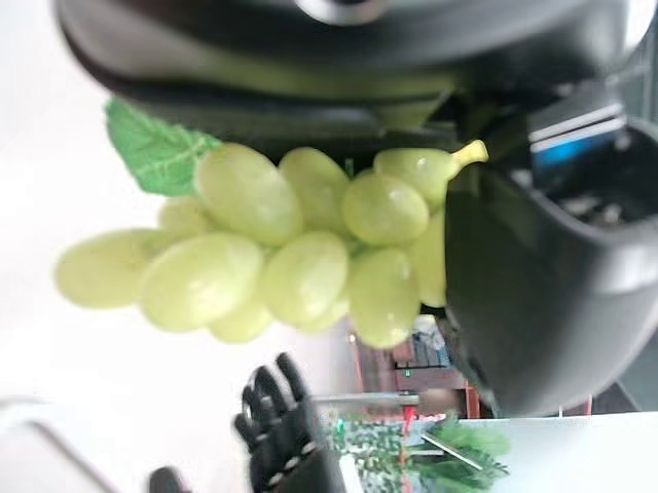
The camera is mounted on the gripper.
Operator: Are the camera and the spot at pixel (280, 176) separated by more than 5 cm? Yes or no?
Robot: Yes.
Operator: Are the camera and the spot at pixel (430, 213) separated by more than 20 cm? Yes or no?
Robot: No.
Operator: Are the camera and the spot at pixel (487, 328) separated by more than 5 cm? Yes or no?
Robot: Yes.
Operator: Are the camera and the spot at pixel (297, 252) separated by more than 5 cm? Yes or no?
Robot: Yes.
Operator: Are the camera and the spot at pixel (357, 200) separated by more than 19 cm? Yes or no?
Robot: No.
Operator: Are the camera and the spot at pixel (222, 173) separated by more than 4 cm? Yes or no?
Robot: Yes.
